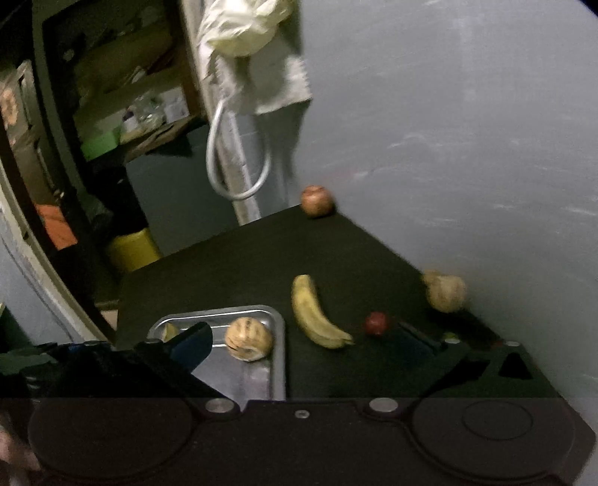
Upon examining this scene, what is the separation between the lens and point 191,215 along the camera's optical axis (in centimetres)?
115.5

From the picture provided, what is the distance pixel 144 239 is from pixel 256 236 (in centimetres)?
130.0

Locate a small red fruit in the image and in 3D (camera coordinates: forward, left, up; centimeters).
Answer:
(378,323), at (31.0, -8.7, -7.7)

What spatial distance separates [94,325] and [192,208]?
2.135 feet

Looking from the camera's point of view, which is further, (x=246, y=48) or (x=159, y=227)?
(x=159, y=227)

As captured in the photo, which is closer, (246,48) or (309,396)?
(309,396)

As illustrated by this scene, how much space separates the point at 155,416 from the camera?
46 millimetres

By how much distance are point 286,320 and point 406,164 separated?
265mm

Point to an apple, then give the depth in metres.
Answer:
(317,201), 0.532 metres

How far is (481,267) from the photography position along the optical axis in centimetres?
28.8

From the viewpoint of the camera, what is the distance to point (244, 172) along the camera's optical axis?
78.8cm

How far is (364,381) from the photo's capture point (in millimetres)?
282

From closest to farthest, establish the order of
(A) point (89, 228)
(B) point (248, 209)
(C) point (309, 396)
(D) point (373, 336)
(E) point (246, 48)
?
(C) point (309, 396) < (D) point (373, 336) < (E) point (246, 48) < (B) point (248, 209) < (A) point (89, 228)

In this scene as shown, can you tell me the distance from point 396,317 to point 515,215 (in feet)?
0.641

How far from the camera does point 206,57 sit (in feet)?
1.371

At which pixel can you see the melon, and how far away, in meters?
(249,338), 0.294 meters

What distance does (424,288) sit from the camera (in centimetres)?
37.3

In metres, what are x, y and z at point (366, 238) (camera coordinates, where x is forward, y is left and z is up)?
(0.485, -0.113, 0.034)

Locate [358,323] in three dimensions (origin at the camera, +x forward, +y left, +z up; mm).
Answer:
(346, -72, -85)

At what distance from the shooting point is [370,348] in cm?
31.3
